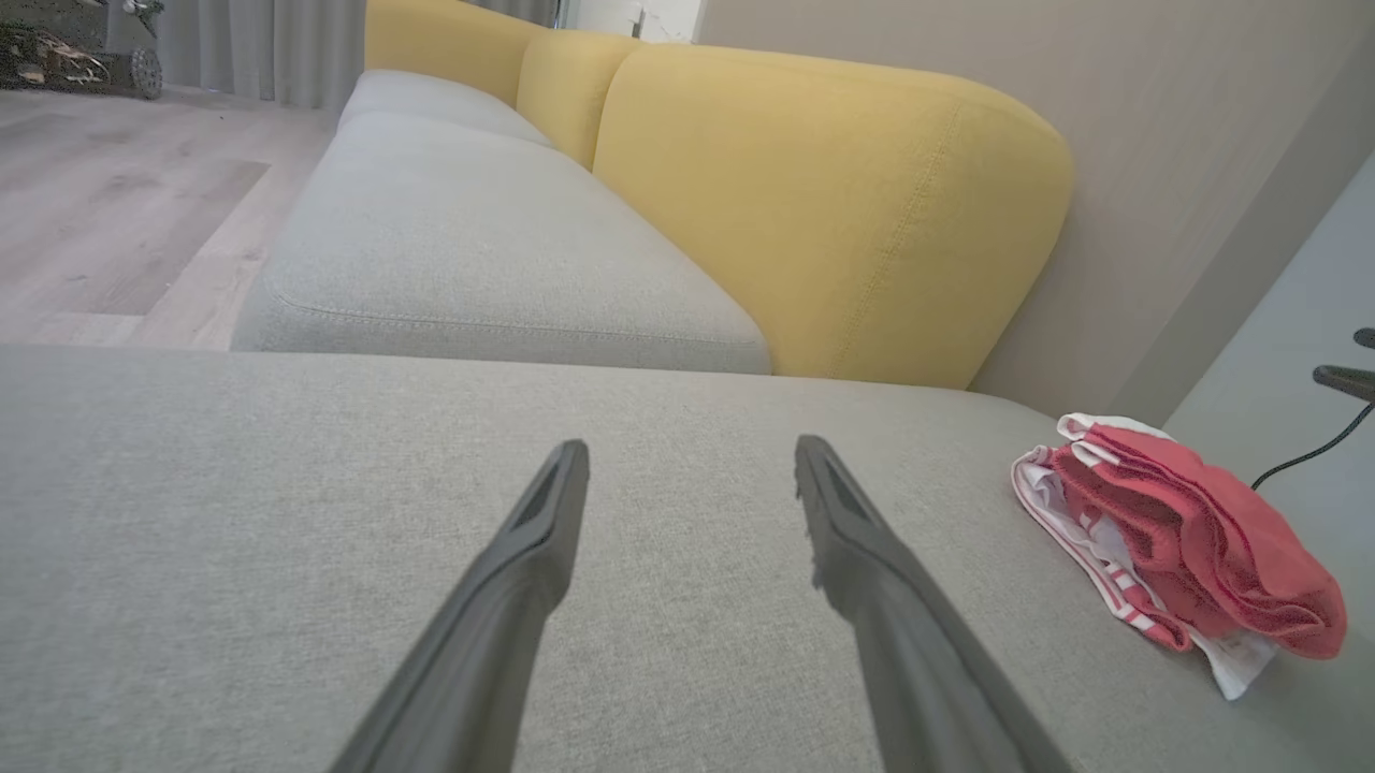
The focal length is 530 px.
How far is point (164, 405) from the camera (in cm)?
24.0
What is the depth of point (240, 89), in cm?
259.0
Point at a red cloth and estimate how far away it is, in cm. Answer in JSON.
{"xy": [1229, 570], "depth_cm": 26.1}
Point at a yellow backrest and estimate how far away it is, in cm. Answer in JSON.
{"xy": [852, 184], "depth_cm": 61.7}
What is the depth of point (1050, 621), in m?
0.271
